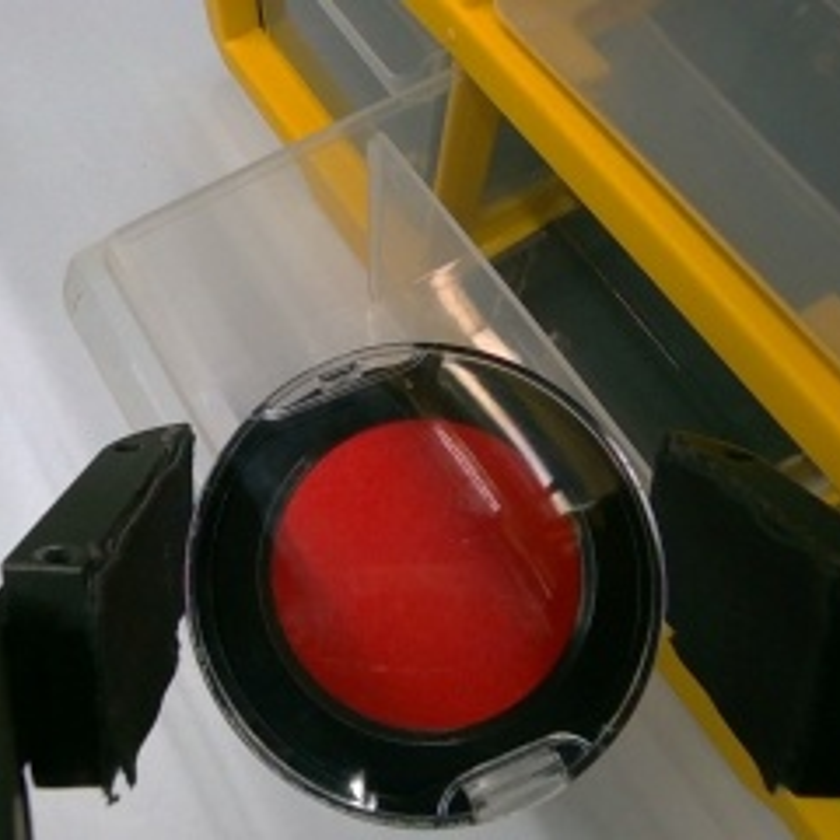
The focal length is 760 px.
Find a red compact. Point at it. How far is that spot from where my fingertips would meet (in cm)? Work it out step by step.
Where the fingertips would meet: at (404, 478), depth ≈ 11.2 cm
Red compact: at (425, 593), depth ≈ 8.2 cm
Ahead = object depth − fingertip depth = 8.2 − 11.2 = -3.0 cm
Right of the fingertips ≈ 0.0 cm
Down from the fingertips ≈ 1.0 cm
Distance = √(ahead² + right² + down²) = √((-3.0)² + 0.0² + 1.0²) = 3.2 cm
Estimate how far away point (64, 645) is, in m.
0.07
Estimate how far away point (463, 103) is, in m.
0.19
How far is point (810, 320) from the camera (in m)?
0.13
